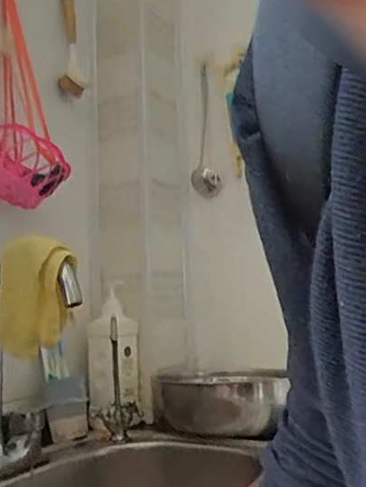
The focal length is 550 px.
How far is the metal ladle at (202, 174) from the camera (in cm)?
136.9
